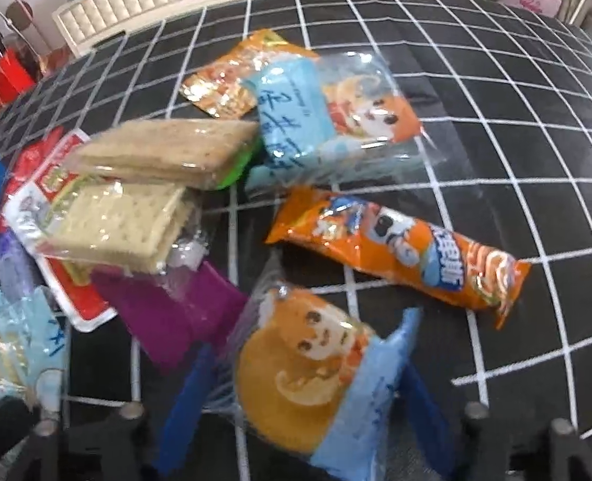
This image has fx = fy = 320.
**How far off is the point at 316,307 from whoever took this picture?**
97 millimetres

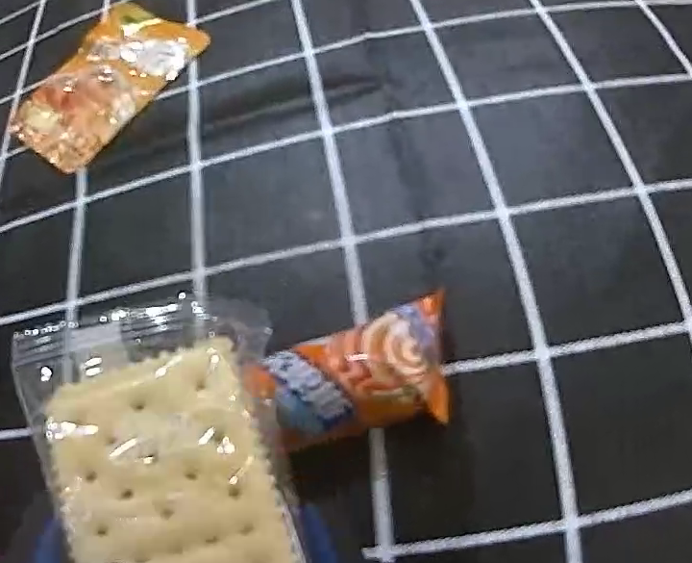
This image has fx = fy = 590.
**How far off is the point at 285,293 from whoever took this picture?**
185 millimetres

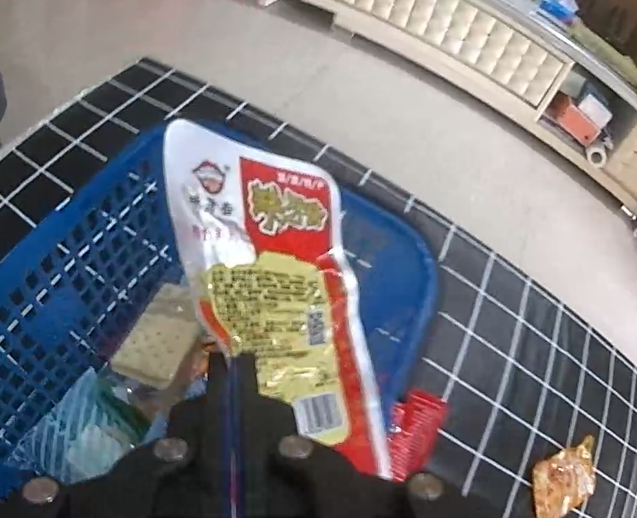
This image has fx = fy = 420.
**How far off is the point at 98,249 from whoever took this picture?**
208 millimetres

